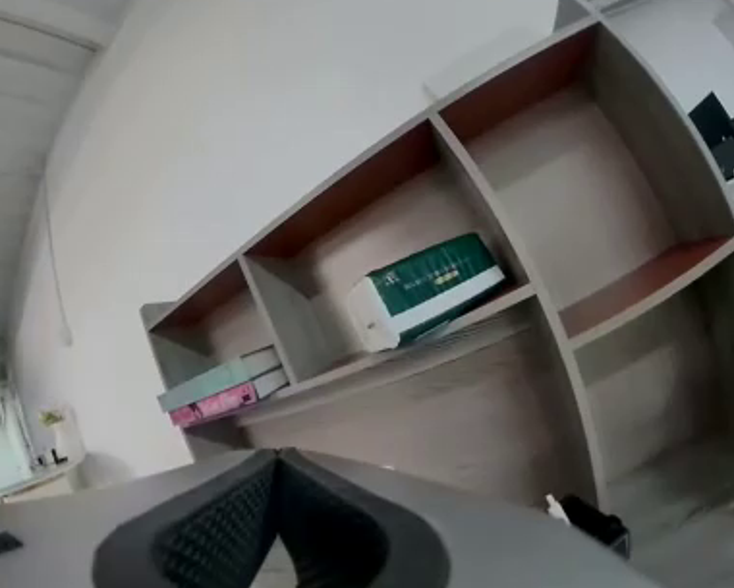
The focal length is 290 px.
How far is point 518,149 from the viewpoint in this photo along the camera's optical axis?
40.5 cm

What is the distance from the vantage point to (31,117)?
840 mm

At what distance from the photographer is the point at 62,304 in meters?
0.966

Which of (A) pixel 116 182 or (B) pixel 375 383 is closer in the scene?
(B) pixel 375 383

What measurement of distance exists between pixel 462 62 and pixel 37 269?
7.948 ft

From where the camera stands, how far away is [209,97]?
0.581m

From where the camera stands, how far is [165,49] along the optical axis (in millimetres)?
641

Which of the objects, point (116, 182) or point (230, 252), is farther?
point (116, 182)

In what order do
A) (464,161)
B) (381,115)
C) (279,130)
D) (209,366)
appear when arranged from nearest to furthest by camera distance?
(464,161) < (381,115) < (279,130) < (209,366)

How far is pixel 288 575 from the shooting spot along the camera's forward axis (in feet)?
1.323

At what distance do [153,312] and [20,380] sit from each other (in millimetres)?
3608

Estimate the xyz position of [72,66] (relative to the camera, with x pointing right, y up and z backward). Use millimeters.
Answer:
(-1457, 1312, -832)

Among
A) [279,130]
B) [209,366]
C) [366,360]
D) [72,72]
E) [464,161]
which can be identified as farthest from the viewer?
[72,72]

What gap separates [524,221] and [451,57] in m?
0.288

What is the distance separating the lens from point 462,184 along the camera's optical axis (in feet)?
1.301

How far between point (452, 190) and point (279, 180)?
31.3 centimetres

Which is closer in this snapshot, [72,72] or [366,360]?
[366,360]

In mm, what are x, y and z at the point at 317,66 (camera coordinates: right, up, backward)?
(-69, 442, -491)

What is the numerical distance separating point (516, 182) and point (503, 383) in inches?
11.11

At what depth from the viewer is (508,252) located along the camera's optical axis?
0.329 meters

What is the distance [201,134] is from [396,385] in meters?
0.710

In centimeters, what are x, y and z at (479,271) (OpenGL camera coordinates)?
(12.5, 2.4, -33.2)

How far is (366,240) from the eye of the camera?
1.580 feet
